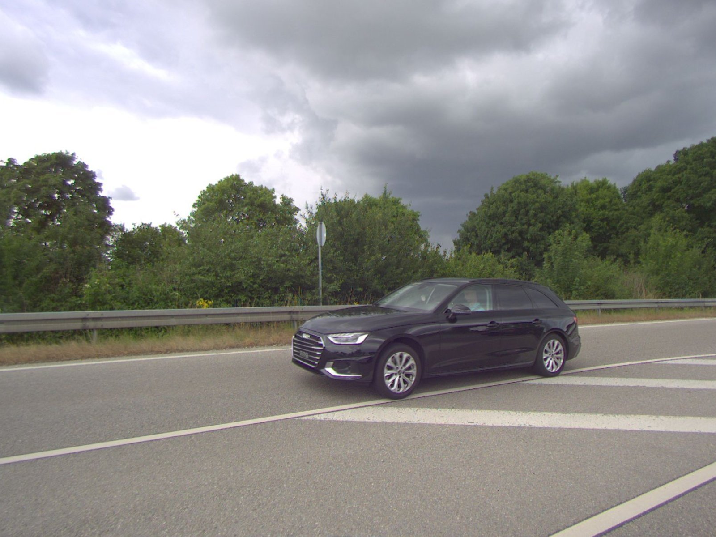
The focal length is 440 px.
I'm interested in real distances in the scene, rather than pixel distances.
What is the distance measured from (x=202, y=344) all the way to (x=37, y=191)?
2259cm

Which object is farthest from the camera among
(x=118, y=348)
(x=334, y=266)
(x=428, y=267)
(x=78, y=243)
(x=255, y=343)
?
(x=428, y=267)

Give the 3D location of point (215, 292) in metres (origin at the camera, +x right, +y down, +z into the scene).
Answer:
(-3.57, 0.58, 10.94)

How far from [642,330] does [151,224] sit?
91.4 feet

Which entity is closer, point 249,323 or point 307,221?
point 249,323

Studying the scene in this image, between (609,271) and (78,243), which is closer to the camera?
(78,243)

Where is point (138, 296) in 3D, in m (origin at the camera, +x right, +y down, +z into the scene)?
(-5.06, 0.61, 9.98)

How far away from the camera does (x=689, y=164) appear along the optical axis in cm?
3394

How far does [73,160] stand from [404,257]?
24819 millimetres

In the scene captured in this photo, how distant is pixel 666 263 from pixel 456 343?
72.4ft

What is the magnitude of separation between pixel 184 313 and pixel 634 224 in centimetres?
3698

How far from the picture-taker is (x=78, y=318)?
772 centimetres

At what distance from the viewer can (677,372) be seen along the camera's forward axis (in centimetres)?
700

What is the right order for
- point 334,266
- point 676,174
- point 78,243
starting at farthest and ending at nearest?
point 676,174 → point 334,266 → point 78,243

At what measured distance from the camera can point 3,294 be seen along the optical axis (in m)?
8.64

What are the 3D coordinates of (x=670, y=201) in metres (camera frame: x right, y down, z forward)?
(23.85, -4.93, 34.38)

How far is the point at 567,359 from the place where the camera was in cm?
705

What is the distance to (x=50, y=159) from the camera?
26375 mm

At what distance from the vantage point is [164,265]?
11.1 meters

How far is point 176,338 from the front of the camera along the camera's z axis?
344 inches

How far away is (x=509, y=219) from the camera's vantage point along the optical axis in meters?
34.8

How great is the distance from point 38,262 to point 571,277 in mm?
18252

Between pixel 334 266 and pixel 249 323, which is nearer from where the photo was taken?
pixel 249 323
